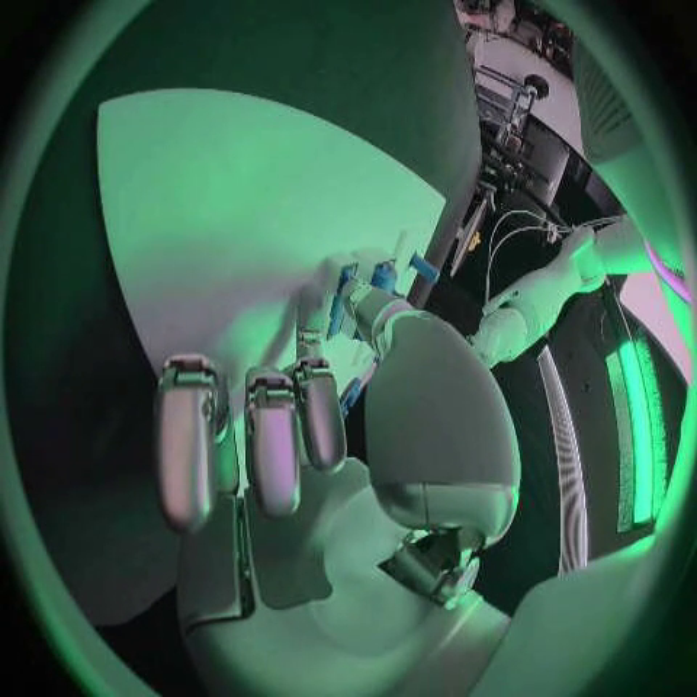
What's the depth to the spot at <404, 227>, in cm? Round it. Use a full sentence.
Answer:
The camera is separated from the spot at <404, 227> by 20cm.
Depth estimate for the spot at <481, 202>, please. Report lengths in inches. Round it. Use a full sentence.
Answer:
The camera sees the spot at <481, 202> at a depth of 43in.
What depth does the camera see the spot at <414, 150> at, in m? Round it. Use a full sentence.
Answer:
The camera sees the spot at <414, 150> at a depth of 0.14m.
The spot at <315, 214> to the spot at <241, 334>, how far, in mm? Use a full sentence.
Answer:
A string stretched from the spot at <315, 214> to the spot at <241, 334> would measure 69mm.
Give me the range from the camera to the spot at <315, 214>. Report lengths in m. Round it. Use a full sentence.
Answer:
The camera is separated from the spot at <315, 214> by 0.10m.
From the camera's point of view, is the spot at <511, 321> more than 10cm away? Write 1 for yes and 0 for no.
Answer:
1
